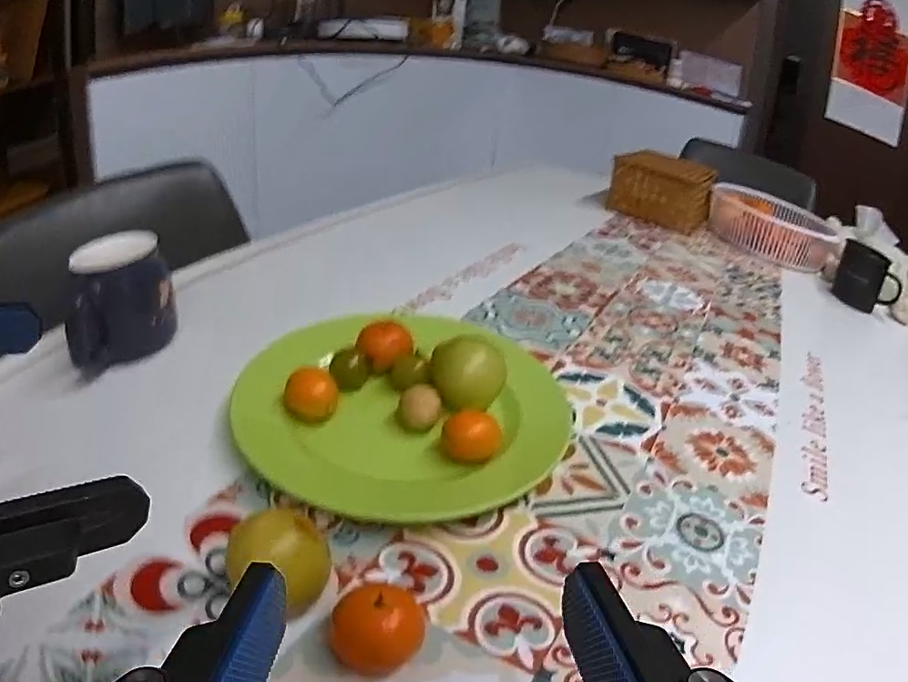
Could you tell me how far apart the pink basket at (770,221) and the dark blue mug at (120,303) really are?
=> ~894 millimetres
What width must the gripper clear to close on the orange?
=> ~40 millimetres
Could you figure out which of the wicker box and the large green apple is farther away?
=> the wicker box
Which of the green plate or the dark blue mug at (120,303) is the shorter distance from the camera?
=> the green plate
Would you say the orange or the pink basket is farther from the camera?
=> the pink basket
